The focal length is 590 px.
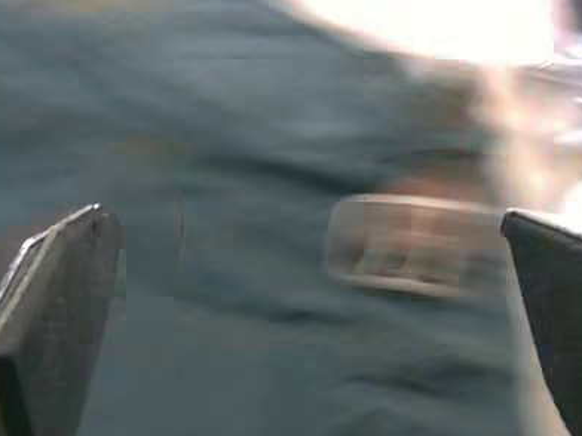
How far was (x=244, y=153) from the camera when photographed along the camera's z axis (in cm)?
28.4

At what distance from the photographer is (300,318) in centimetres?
22.9

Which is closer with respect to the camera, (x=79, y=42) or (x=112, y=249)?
(x=112, y=249)

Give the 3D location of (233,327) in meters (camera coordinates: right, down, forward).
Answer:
(-0.021, 0.040, 0.215)

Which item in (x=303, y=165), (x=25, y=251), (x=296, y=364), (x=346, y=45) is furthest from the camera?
(x=346, y=45)

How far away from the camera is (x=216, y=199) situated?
257 mm

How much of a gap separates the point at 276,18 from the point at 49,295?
0.367 meters

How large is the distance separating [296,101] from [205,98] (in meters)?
0.056

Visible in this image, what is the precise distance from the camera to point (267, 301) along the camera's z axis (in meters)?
0.229

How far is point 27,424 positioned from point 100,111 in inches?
8.96

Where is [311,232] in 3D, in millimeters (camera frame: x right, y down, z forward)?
(9, 6, 265)

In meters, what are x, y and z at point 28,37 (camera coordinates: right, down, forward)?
(-0.136, -0.093, 0.296)

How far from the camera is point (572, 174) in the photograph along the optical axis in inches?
15.63

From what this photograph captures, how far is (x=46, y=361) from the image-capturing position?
6.9 cm

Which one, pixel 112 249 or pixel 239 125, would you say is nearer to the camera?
pixel 112 249

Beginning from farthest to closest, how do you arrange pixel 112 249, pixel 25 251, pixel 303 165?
pixel 303 165 → pixel 112 249 → pixel 25 251

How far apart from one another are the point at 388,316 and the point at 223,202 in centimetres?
8.6

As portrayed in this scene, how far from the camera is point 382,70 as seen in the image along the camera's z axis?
15.76 inches

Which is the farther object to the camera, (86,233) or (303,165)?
(303,165)

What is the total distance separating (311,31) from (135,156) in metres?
0.198

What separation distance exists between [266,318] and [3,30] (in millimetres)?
207

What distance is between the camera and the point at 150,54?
31.7 centimetres

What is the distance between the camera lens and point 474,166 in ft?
1.168
